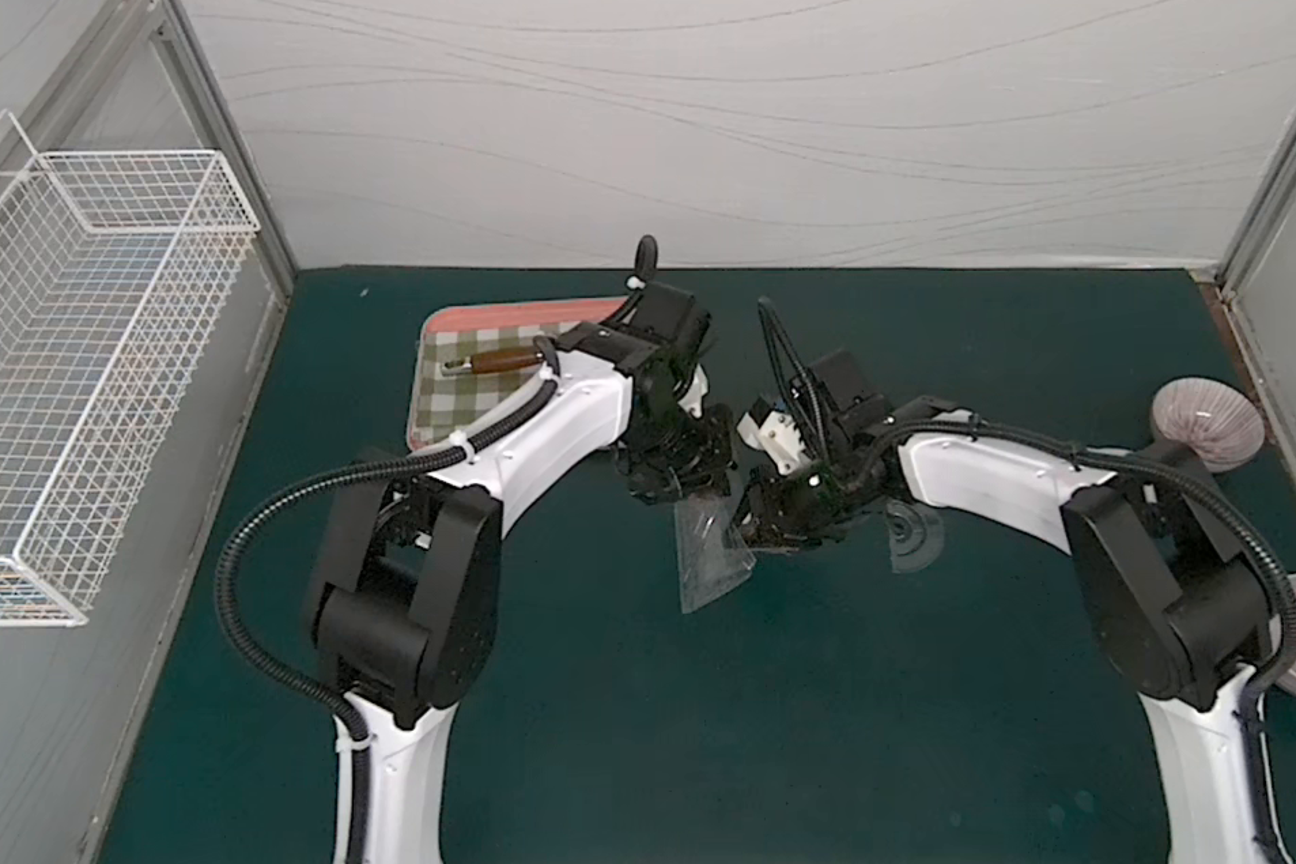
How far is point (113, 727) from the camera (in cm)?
88.2
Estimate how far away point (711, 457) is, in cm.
85.6
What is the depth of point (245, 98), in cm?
106.8
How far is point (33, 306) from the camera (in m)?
0.764
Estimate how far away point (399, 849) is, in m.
0.607
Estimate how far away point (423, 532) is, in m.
0.579
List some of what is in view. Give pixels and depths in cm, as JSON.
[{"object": "clear plastic protractor", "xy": [915, 535], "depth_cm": 101.2}]
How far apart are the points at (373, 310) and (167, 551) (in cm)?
35.0
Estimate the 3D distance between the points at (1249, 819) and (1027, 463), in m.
0.256
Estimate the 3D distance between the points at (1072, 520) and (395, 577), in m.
0.386
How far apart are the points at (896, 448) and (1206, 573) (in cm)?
23.2
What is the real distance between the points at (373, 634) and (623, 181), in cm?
73.8
